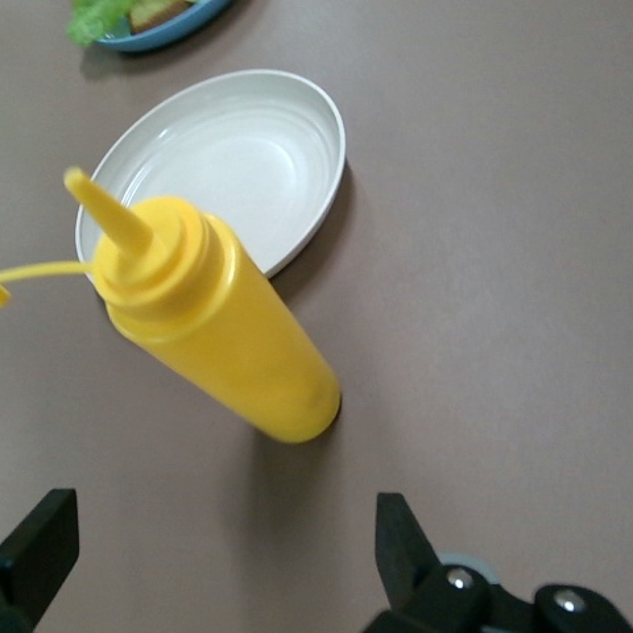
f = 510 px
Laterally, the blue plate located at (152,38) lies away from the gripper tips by 89 millimetres left.
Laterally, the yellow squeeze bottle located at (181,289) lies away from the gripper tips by 13 millimetres left.
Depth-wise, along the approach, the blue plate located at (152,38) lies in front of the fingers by 331 millimetres.
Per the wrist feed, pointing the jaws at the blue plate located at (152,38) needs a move up.
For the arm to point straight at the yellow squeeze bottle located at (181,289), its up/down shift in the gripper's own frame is 70 millimetres up.
